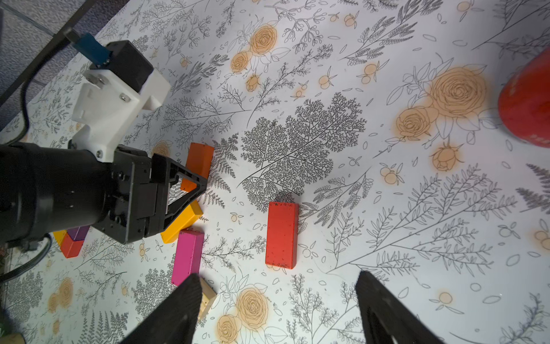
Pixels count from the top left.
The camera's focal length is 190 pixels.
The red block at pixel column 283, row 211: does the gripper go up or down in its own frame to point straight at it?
In gripper coordinates, the vertical direction toward the red block at pixel column 283, row 211 is down.
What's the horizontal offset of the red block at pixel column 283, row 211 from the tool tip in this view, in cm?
That's 0.5 centimeters to the right.
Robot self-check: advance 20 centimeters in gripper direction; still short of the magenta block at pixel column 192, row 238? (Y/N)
N.
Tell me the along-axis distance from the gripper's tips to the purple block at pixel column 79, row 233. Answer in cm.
18.3 centimeters along the approach axis.
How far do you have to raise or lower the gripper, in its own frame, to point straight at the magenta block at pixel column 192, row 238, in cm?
Go 8.4 centimeters down.
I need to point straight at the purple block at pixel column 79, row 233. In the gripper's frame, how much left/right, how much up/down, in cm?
You'd move 33.7 centimeters to the left and 14.2 centimeters down.
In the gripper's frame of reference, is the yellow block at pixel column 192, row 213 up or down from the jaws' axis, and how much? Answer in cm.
You'd move 6.1 centimeters down.
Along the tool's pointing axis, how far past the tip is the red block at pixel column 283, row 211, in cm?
9.9 centimeters in the pointing direction.
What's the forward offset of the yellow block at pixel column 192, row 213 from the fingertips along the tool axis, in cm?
Looks like 13.2 centimeters.
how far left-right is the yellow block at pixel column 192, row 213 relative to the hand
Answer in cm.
About 10.8 centimeters to the left, I think.
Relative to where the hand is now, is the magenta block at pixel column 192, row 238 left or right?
Left!
